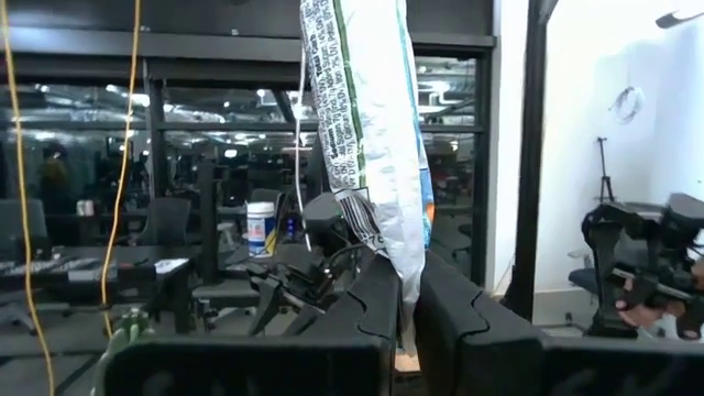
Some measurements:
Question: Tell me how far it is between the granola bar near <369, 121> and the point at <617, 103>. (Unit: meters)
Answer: 4.11 m.

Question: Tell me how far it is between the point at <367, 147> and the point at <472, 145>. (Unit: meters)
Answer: 4.06 m.

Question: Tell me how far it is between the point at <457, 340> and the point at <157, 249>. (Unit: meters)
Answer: 2.81 m.

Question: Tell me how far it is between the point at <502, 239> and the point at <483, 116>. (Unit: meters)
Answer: 1.31 m.

